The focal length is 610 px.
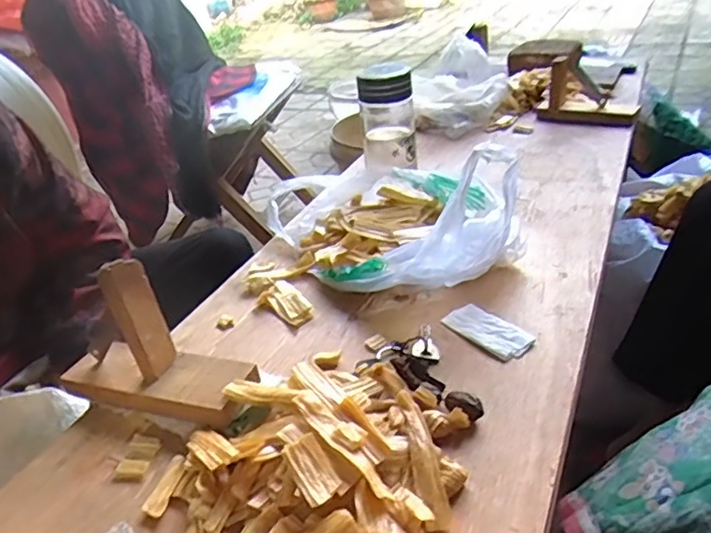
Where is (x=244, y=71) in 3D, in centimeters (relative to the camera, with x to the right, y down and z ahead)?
(-31.5, -55.4, 171.8)

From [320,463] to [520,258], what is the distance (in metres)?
0.36

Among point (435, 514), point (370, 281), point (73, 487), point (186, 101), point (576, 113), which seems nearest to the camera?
point (435, 514)

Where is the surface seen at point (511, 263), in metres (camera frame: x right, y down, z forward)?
(0.170, -0.003, 0.661)

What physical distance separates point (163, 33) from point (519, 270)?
136.2 cm

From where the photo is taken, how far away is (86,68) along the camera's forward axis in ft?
4.83

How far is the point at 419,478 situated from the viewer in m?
0.42

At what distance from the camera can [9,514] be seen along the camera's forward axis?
44.8cm

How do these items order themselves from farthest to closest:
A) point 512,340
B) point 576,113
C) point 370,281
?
point 576,113 → point 370,281 → point 512,340

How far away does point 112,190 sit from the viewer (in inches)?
66.82

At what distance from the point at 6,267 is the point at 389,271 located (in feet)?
1.39

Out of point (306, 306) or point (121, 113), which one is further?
point (121, 113)

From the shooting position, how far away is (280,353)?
582 mm

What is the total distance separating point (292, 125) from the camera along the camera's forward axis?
2779 mm

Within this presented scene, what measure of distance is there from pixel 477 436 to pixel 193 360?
9.97 inches

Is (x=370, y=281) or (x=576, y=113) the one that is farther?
(x=576, y=113)

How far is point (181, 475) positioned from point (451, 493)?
7.75 inches

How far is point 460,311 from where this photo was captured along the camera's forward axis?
597 millimetres

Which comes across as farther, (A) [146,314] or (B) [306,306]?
(B) [306,306]

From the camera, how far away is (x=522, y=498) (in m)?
0.41

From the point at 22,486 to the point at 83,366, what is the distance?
11.9 centimetres

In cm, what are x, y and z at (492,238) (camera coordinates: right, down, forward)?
(13.5, -2.7, 59.8)

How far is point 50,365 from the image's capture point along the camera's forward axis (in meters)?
0.74
